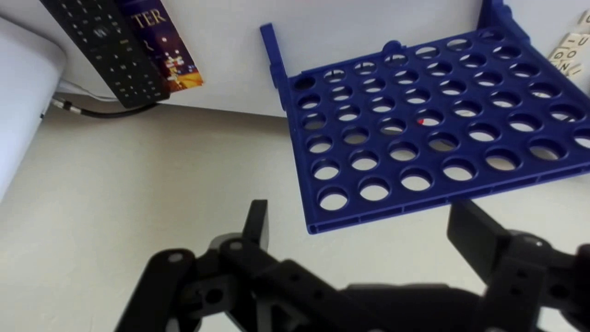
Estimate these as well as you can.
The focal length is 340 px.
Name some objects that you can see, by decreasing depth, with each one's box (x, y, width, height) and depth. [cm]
- black cable: [51, 98, 108, 21]; 40.2 cm
- purple book: [116, 0, 87, 92]; 34.2 cm
- black remote control: [41, 0, 129, 108]; 31.4 cm
- blue connect four grid: [261, 0, 329, 234]; 28.7 cm

